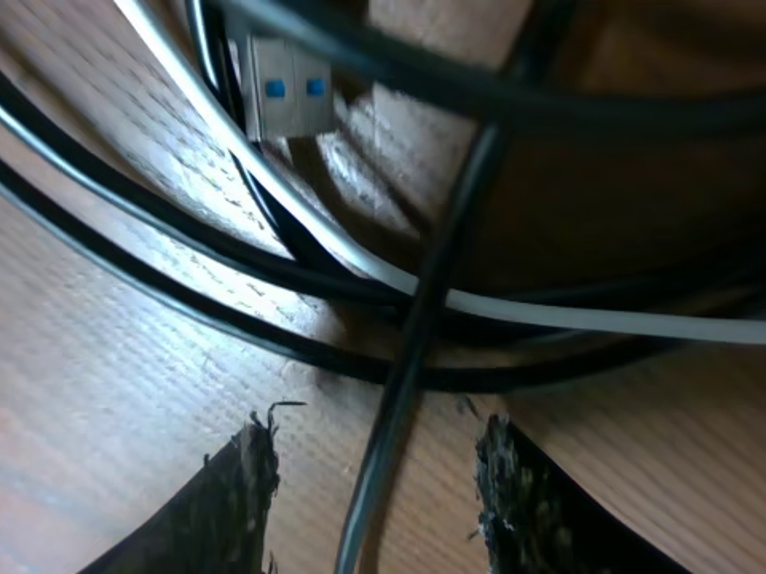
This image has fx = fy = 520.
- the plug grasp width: 0.5 in.
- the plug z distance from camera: 3.1 in.
